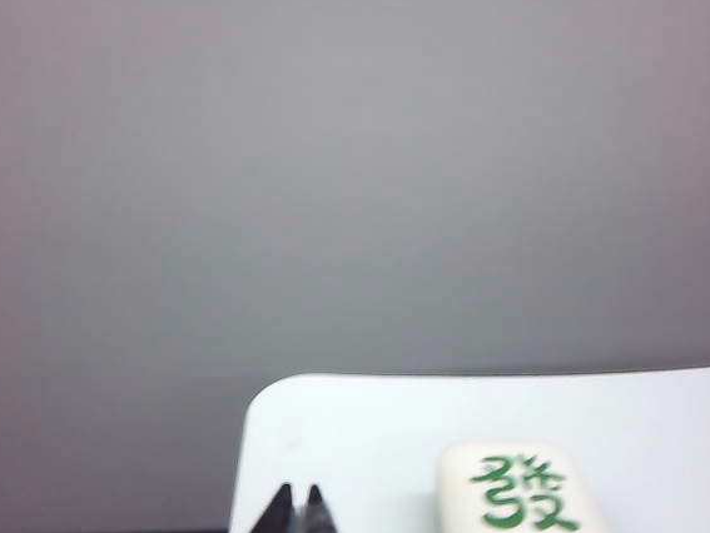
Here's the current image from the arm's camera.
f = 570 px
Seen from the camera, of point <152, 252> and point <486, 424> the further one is point <152, 252>.
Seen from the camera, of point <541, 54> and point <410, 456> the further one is point <541, 54>.
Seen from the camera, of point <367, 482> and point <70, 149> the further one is point <70, 149>.
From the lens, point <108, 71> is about 67.1 cm away.
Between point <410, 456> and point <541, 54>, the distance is 51.0 cm.
